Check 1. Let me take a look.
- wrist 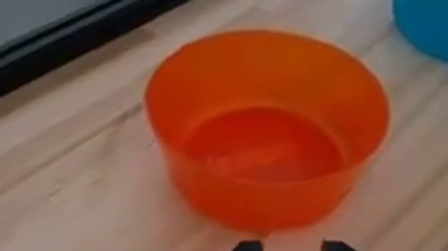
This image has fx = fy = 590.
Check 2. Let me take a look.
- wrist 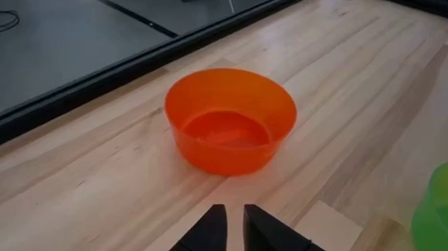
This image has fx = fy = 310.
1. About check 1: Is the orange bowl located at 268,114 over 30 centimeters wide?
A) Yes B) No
B
